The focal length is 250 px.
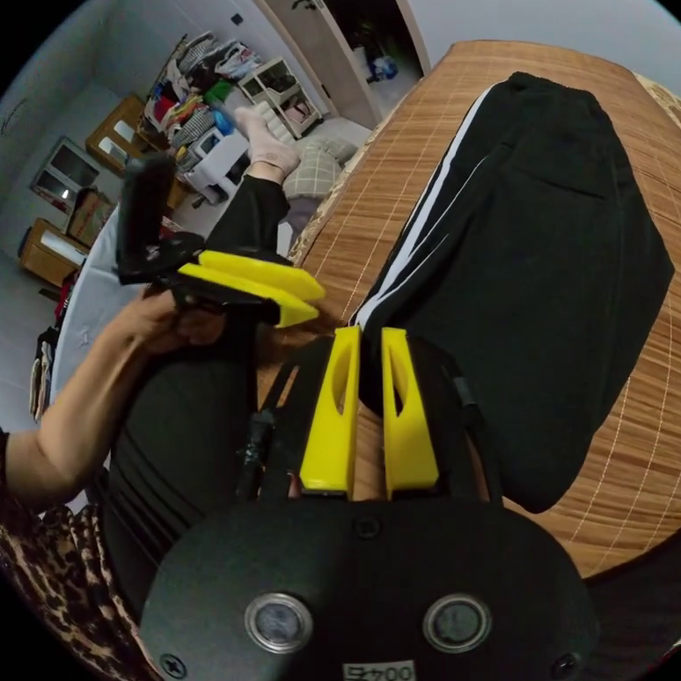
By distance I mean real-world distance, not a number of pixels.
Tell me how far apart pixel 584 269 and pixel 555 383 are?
11.4 cm

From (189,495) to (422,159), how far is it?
569mm

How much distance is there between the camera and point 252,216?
0.458 m

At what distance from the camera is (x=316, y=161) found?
0.554 meters

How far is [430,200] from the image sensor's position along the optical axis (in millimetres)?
262

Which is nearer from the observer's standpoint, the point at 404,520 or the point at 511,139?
the point at 404,520

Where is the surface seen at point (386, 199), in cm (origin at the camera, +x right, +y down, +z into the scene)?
(6.3, -21.1, 33.0)

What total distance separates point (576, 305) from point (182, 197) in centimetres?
428.7

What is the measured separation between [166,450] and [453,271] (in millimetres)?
372

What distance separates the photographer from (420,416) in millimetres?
74

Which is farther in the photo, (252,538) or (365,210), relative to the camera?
(365,210)

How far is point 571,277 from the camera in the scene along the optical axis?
0.157 meters

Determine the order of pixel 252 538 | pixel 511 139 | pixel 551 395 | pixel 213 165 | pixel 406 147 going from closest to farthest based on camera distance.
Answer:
pixel 252 538 < pixel 551 395 < pixel 511 139 < pixel 406 147 < pixel 213 165

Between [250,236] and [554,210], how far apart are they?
0.483m

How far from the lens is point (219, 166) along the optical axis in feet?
5.486

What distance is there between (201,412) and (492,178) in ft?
1.446

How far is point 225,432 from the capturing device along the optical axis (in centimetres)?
27.7

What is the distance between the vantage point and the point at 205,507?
0.742ft

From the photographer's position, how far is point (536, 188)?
18.5 cm

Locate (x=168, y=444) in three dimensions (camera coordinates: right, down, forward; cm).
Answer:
(-20.6, 11.9, 24.1)

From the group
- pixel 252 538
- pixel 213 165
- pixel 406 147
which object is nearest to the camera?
pixel 252 538

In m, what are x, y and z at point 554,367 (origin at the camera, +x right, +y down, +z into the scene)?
(0.175, 0.022, 0.153)

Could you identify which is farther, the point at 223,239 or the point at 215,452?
the point at 223,239
